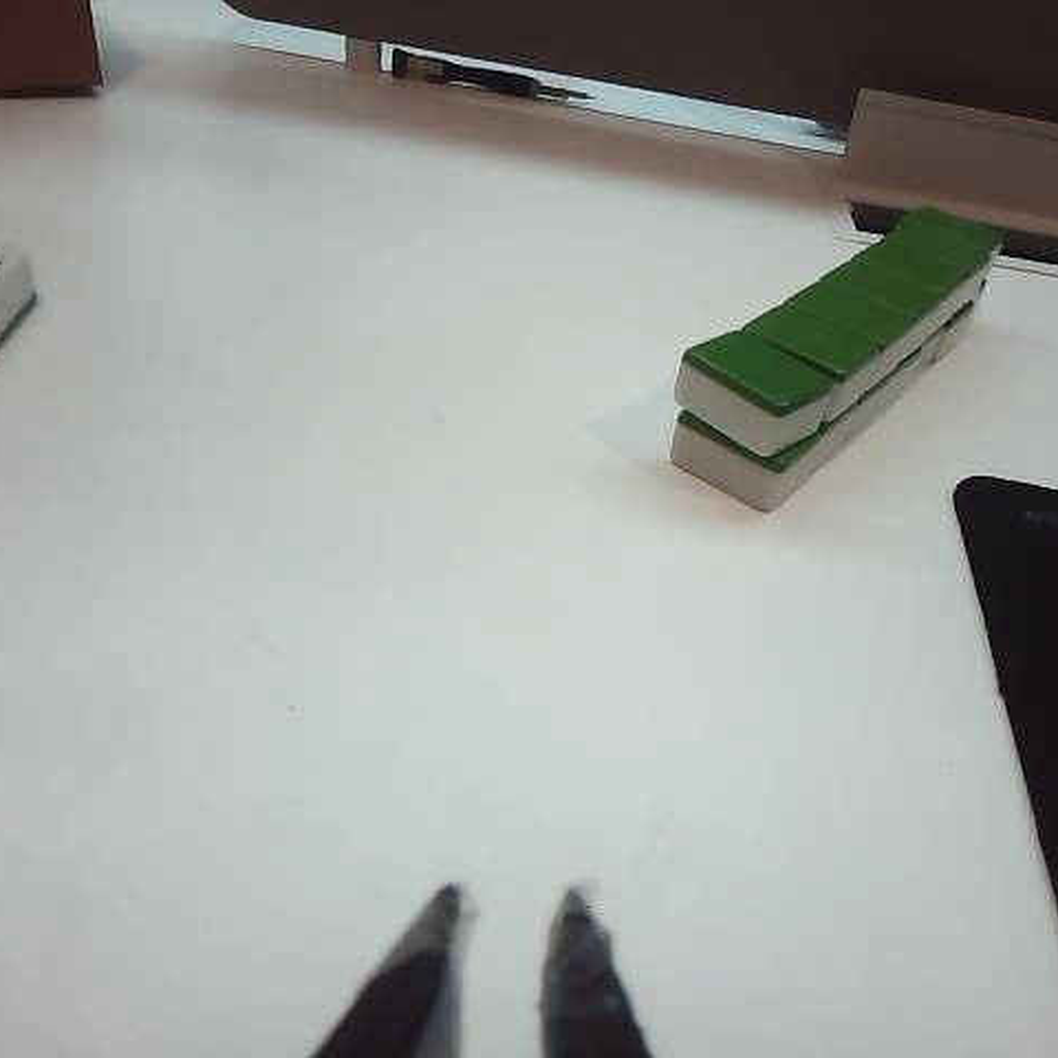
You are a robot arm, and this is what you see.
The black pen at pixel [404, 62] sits 67.1 centimetres from the camera.
